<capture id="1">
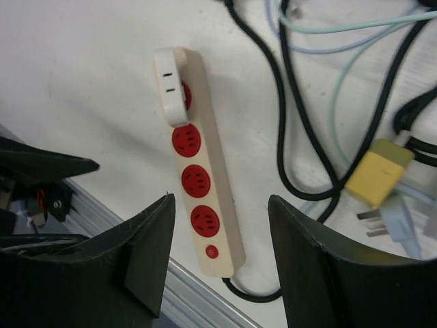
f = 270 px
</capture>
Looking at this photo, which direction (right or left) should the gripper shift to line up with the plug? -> Right
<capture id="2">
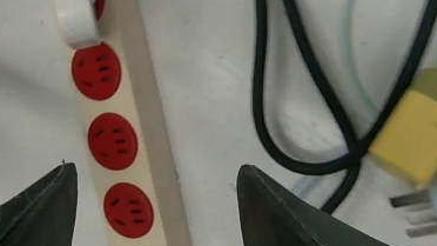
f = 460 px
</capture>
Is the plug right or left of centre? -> Right
